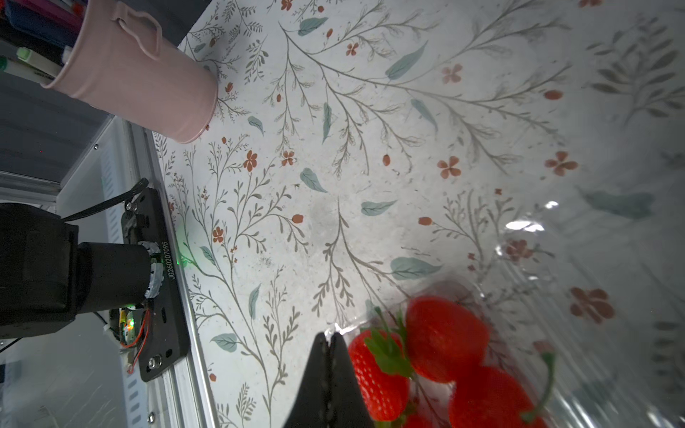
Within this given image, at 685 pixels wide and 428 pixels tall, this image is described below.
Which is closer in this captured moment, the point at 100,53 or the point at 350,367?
the point at 350,367

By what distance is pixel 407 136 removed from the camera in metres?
0.170

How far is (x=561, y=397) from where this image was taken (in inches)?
4.57

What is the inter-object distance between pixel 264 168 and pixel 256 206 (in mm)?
34

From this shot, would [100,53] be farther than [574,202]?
Yes

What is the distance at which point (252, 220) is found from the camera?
0.224 metres

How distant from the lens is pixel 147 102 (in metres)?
0.233

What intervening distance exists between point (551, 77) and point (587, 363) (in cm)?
14.1

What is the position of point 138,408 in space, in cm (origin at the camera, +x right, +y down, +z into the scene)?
(-20.3, 19.6, 25.3)

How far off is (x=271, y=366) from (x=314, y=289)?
0.068m

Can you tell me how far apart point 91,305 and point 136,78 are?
0.638 ft

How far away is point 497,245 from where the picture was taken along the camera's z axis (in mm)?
137

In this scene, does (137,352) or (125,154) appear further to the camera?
(125,154)

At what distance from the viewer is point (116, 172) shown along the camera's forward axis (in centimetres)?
36.3

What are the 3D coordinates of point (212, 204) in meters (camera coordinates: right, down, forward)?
(-0.125, -0.005, 0.253)

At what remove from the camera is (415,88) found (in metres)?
0.174

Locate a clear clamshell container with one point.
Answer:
(519,227)

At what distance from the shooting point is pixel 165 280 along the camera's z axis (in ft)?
0.838
